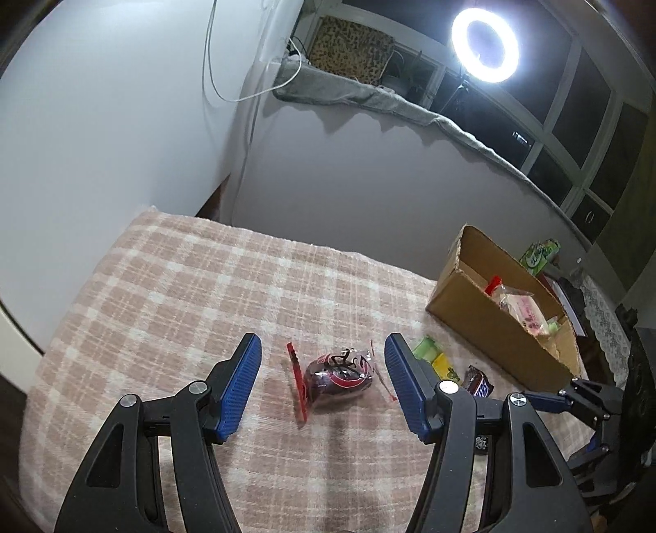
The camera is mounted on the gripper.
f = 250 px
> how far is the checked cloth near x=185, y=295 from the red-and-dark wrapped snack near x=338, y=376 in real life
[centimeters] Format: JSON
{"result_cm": 13.7}
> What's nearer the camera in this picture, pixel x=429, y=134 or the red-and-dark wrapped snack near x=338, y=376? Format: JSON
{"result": "red-and-dark wrapped snack near x=338, y=376"}
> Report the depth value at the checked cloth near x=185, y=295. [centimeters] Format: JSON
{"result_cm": 18.6}
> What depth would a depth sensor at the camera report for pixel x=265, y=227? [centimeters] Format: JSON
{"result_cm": 74.5}
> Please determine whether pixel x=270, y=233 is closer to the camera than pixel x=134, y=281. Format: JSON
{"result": false}
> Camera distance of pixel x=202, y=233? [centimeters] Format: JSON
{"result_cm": 23.8}
